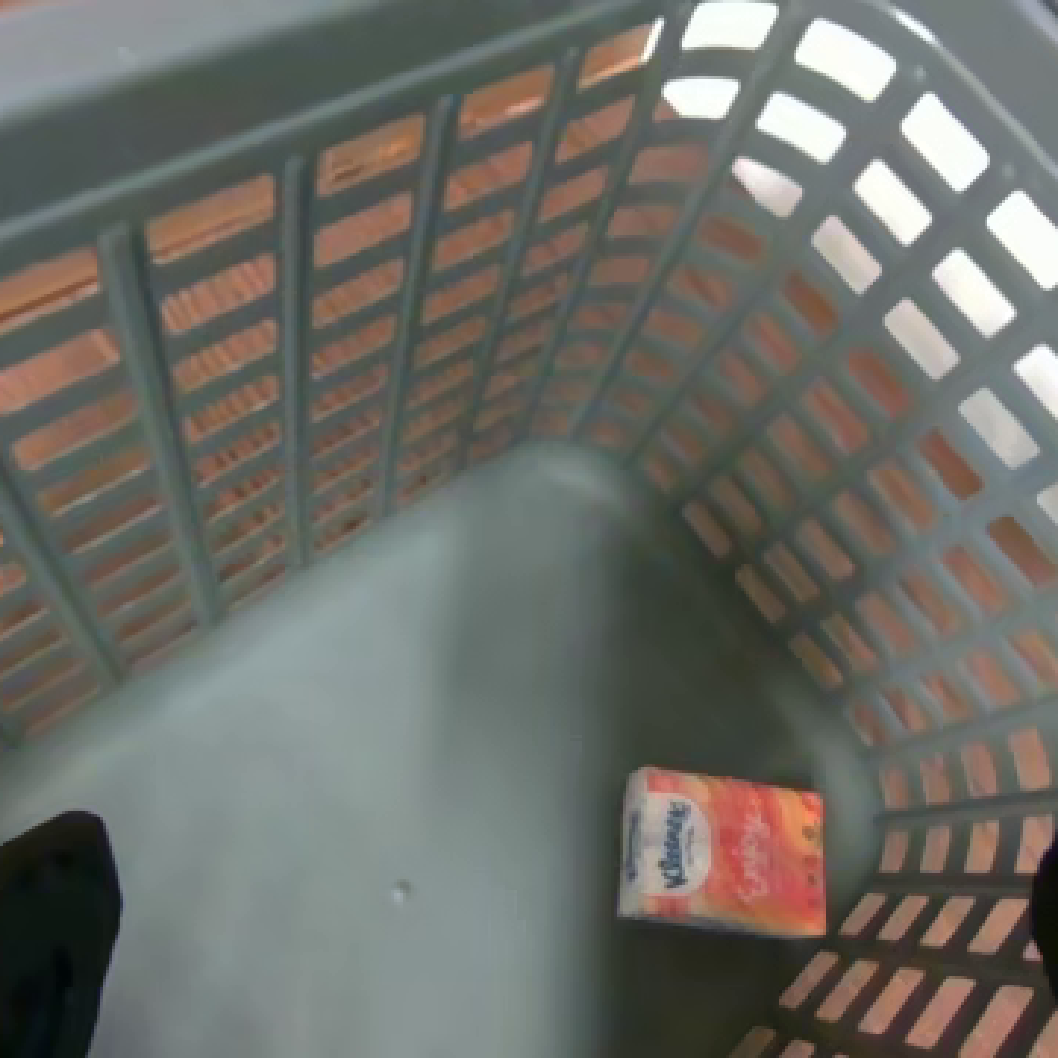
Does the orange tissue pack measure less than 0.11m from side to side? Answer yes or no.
yes

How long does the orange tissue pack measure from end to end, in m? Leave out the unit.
0.077

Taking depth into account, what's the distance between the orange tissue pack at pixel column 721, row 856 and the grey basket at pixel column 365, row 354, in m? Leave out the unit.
0.214

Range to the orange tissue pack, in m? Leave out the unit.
0.341

